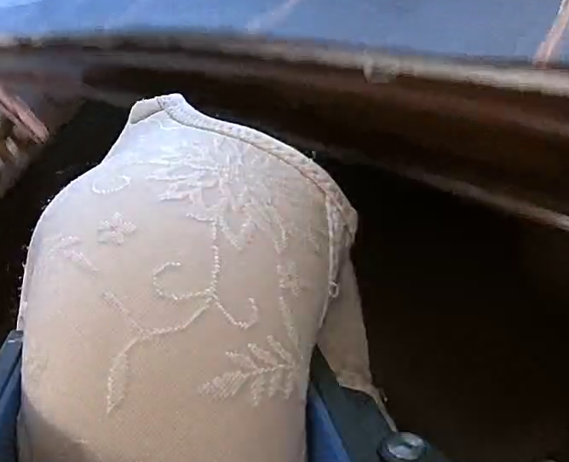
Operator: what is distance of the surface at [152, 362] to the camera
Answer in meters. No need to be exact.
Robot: 0.09 meters
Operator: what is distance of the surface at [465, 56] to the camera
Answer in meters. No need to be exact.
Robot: 0.10 meters
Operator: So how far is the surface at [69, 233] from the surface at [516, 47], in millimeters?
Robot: 99 millimeters
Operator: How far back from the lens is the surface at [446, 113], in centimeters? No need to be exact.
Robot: 12 centimeters
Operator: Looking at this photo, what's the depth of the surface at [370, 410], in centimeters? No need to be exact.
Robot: 9 centimeters
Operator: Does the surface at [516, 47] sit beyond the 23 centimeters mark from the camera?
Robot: no
